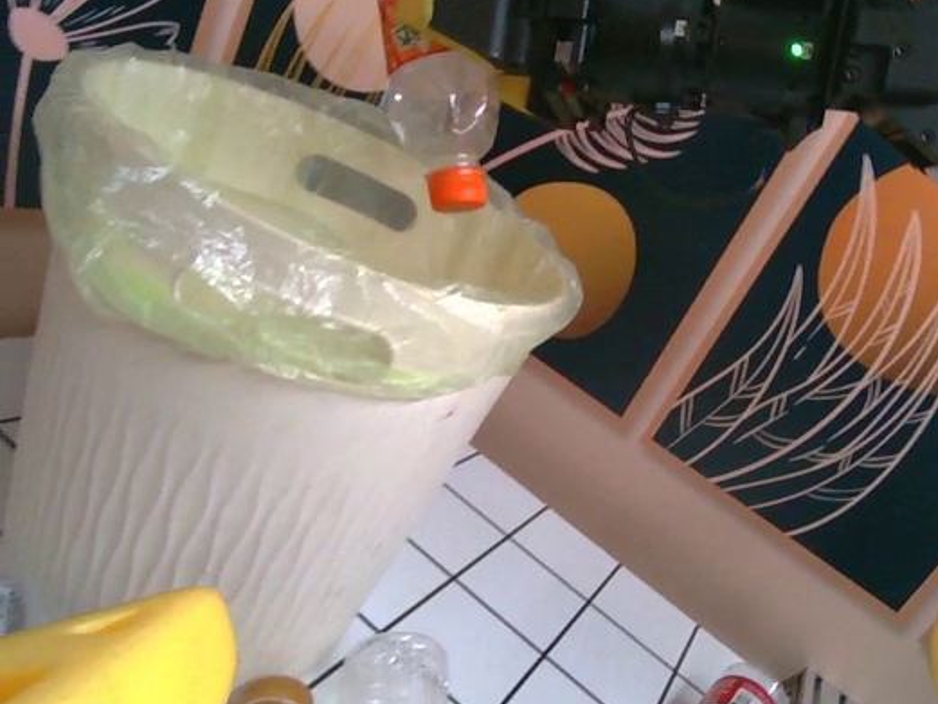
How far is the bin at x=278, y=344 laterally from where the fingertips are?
Left by 12.0 centimetres
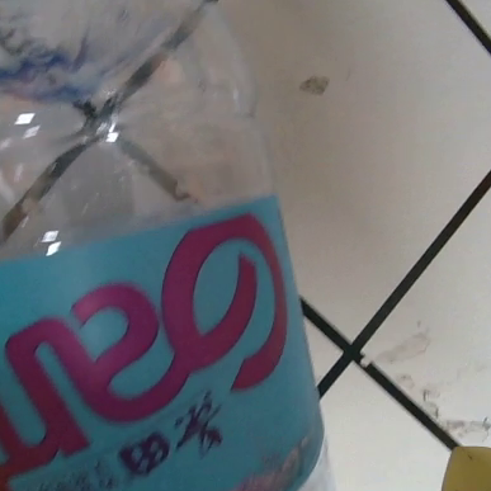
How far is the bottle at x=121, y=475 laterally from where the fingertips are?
Left by 1.1 centimetres
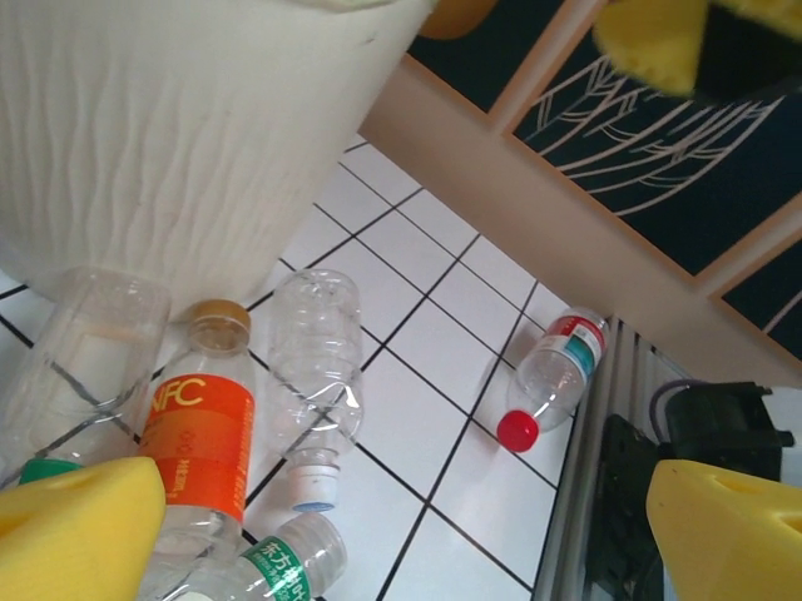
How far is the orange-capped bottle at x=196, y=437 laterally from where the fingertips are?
Left by 10.5 centimetres
